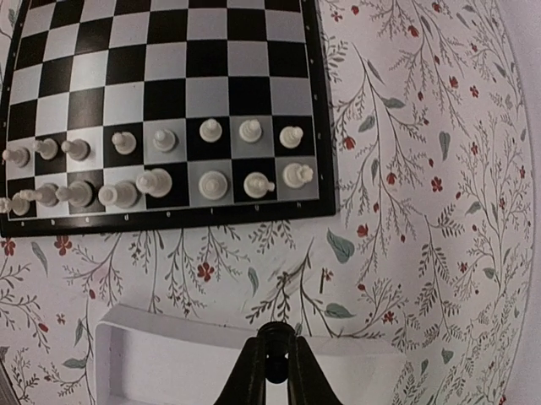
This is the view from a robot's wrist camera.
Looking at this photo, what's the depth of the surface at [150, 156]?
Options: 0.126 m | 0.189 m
0.189 m
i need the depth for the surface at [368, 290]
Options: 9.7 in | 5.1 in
9.7 in
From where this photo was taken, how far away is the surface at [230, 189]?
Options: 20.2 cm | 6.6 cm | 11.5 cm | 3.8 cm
20.2 cm
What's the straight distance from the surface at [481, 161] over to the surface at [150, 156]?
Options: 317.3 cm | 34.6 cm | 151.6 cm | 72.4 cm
34.6 cm
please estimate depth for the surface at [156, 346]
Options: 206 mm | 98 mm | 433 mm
206 mm
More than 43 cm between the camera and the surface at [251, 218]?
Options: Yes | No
No
